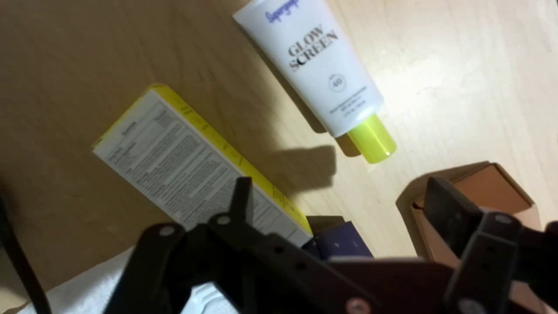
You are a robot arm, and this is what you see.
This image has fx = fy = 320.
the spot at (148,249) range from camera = 9.8 centimeters.
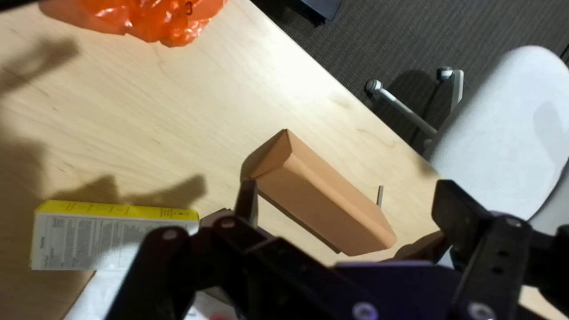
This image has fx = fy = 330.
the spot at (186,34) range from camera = 29.7 centimeters.
